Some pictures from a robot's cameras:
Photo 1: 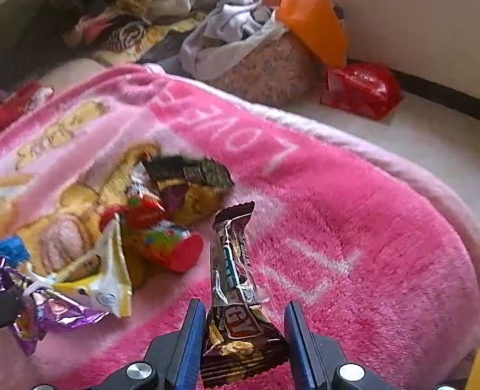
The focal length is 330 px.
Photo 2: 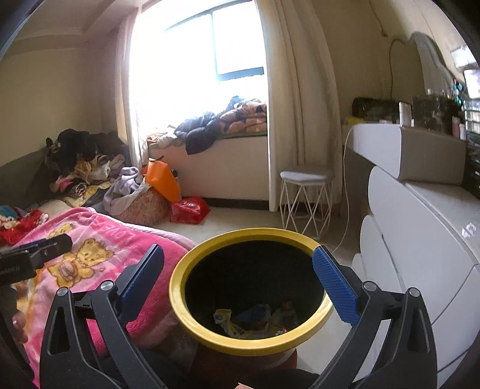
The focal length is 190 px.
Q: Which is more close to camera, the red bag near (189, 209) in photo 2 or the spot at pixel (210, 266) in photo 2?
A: The spot at pixel (210, 266) in photo 2.
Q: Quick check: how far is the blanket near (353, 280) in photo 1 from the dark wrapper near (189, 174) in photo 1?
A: About 5.8 inches.
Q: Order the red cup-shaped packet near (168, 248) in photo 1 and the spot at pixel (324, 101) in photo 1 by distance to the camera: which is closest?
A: The red cup-shaped packet near (168, 248) in photo 1.
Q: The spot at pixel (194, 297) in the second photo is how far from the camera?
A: About 12.0 inches.
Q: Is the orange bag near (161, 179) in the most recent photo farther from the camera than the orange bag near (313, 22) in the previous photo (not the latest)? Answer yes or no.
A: Yes.
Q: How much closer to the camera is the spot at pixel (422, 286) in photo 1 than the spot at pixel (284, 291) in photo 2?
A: 7.7 inches.
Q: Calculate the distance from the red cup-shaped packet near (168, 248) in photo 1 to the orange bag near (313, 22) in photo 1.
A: About 52.8 inches.
